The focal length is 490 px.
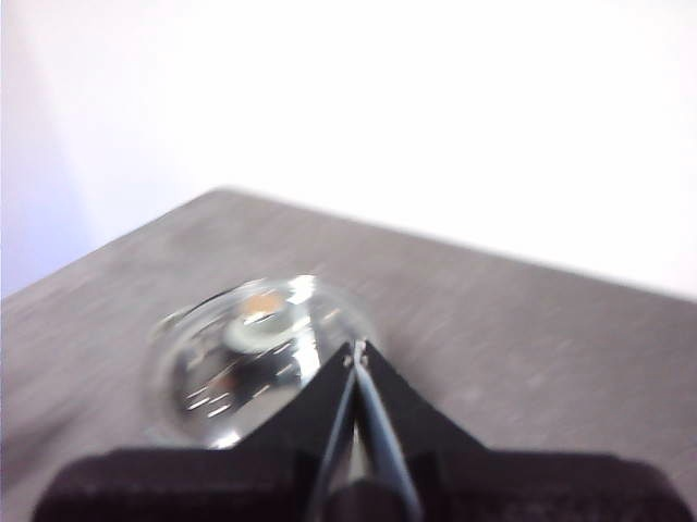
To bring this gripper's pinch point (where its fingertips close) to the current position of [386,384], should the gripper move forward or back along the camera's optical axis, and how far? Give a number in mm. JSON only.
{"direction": "back", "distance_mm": 32}

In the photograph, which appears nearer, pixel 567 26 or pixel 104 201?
pixel 567 26

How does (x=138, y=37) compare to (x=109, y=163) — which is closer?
(x=138, y=37)

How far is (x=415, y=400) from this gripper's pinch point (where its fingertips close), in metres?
0.04

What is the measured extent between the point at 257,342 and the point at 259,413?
15.8 cm

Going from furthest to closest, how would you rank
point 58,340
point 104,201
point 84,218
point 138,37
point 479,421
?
1. point 104,201
2. point 84,218
3. point 138,37
4. point 58,340
5. point 479,421

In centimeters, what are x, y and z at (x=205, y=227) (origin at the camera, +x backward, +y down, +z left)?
(-98.6, -6.3, 30.5)

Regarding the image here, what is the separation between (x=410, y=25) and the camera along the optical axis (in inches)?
29.93

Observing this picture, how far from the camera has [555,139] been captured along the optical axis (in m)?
0.74

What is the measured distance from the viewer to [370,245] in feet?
2.99

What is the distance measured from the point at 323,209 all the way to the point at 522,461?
990 mm

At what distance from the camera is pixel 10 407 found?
2.054 feet

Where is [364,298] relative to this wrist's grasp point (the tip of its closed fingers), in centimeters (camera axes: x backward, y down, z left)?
(-64.5, 3.7, -1.1)

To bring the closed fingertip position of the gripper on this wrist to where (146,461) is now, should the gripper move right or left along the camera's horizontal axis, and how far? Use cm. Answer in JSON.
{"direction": "left", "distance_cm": 2.3}

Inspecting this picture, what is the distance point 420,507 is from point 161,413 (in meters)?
0.44

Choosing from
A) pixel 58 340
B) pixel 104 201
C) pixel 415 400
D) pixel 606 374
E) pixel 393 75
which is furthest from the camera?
pixel 104 201

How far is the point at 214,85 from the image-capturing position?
3.346ft

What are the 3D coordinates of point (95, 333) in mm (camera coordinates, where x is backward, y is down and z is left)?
(-736, 111, 390)

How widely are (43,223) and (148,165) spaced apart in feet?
0.91

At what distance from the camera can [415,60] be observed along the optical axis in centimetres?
78.7

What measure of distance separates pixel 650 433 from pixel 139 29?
1.13 meters

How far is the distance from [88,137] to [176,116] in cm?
37.1

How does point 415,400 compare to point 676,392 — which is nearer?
point 415,400

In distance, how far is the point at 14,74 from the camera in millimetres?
1113

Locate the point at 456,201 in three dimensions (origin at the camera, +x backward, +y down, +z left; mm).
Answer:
(-892, -105, -181)

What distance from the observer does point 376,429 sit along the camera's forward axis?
95 mm

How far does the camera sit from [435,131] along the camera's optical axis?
83.7 cm
